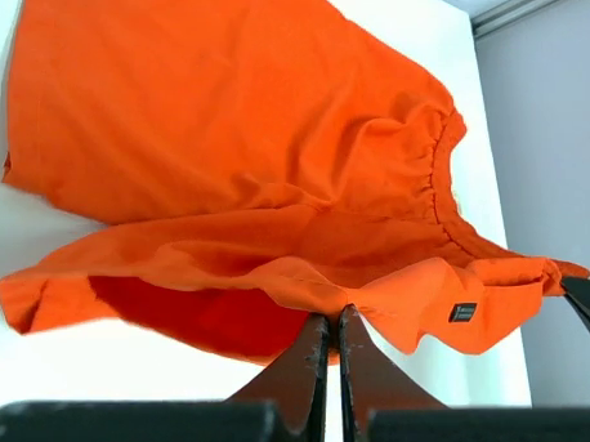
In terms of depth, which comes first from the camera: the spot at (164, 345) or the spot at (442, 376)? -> The spot at (164, 345).
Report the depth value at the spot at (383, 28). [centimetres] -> 65.4 cm.
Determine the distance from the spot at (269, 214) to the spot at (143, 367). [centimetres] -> 15.4 cm.
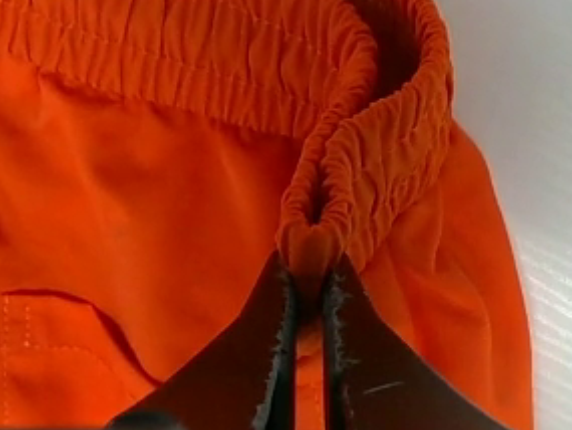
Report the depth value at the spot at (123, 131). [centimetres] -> 18.9 cm.
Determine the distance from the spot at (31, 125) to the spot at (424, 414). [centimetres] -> 14.9 cm.
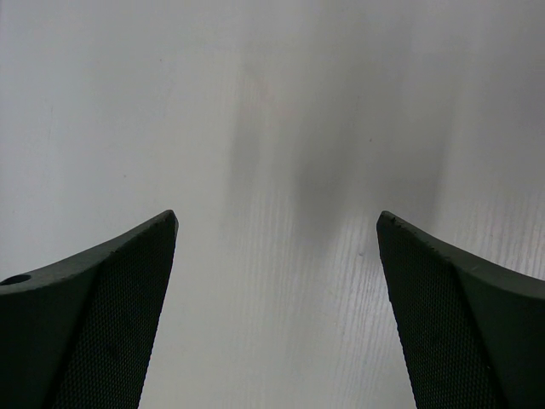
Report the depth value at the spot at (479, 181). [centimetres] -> 20.9 cm.
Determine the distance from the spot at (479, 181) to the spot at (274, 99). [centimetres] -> 15.8 cm.
